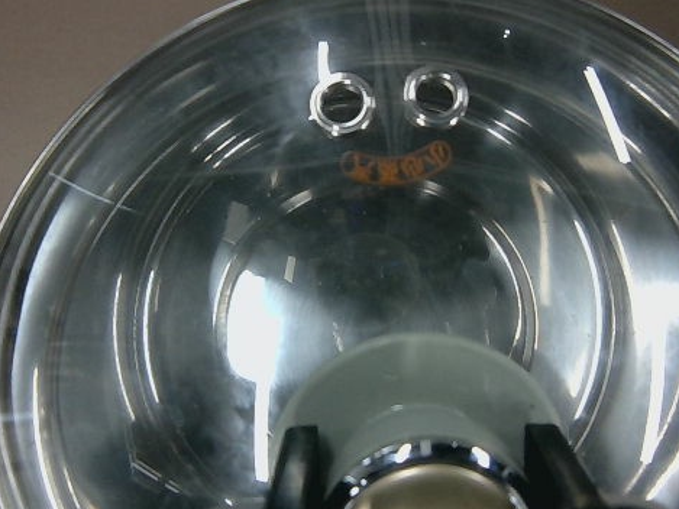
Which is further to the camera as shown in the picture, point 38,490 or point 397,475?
point 38,490

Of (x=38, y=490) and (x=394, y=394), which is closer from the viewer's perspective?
(x=394, y=394)

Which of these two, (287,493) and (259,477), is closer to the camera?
(287,493)

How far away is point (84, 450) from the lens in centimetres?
20.3

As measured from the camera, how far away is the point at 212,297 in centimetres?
20.9

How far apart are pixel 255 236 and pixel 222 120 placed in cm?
3.6

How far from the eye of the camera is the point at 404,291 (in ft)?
0.675

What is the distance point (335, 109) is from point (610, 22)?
8.0 cm

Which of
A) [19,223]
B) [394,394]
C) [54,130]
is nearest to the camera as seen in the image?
[394,394]

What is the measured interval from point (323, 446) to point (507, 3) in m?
0.124

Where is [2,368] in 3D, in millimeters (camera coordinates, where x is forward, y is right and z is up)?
(191, -92, -31)

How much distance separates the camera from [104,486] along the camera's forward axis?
20.4cm

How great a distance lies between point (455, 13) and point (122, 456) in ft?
0.530

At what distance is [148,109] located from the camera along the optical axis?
0.188m

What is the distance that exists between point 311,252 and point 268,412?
2.01 inches

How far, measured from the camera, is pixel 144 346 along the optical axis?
0.209m

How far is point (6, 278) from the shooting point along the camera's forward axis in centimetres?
18.6

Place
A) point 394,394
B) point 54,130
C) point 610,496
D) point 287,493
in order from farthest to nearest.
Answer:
point 54,130, point 610,496, point 394,394, point 287,493

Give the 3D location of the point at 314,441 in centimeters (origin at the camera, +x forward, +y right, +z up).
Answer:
(14.7, -0.5, -4.0)

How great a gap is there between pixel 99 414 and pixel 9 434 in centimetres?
2.4

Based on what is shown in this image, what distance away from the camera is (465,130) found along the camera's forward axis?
7.77 inches

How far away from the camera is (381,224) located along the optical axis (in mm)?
205

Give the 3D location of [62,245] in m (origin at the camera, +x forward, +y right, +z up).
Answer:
(0.191, -0.077, 0.003)
